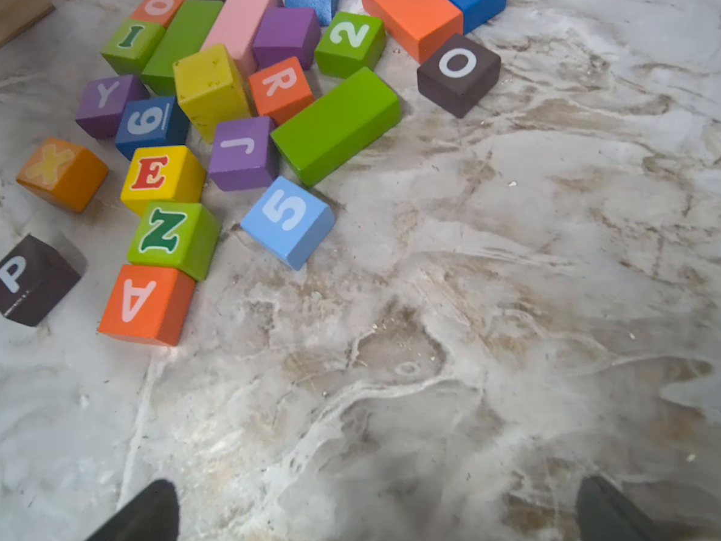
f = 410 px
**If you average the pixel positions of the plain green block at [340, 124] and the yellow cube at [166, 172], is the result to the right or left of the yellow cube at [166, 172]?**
right

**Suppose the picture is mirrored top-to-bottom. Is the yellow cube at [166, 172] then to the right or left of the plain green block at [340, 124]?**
left

